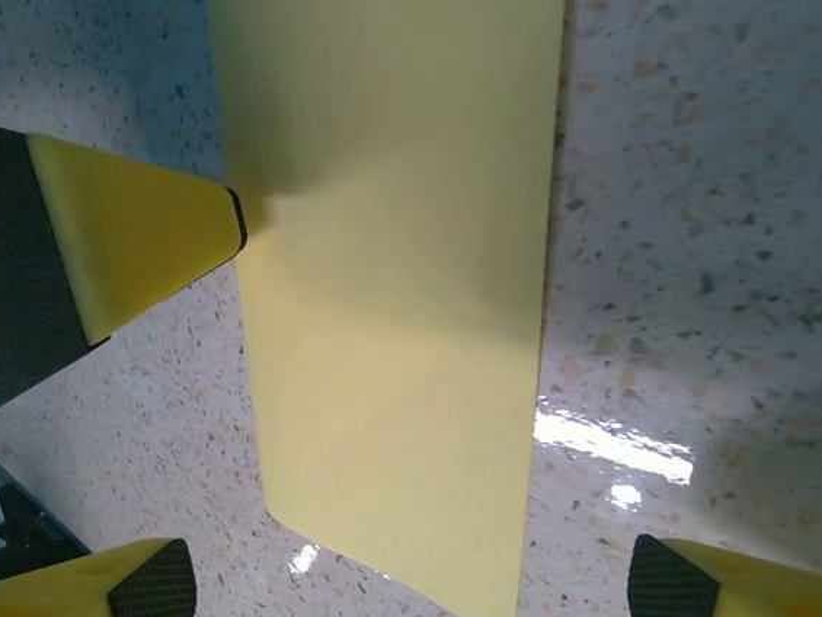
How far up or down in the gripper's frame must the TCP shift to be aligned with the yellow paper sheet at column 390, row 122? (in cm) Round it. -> up: 6
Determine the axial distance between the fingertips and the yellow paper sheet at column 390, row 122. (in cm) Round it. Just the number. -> 6
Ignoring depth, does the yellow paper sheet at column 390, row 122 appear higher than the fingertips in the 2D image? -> Yep.
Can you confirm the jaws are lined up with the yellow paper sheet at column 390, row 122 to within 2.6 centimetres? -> Nope.
